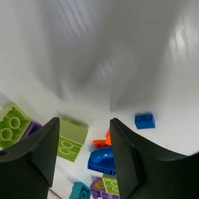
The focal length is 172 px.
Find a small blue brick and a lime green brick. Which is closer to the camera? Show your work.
Small blue brick: at (144, 121), depth ≈ 14.8 cm
Lime green brick: at (71, 140), depth ≈ 17.1 cm
Comparison: 14.8 < 17.1
Closer: small blue brick
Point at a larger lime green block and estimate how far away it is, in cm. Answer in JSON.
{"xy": [7, 126], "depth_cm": 18.6}
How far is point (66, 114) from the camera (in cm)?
18.0
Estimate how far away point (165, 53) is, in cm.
10.9
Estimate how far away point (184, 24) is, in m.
0.095
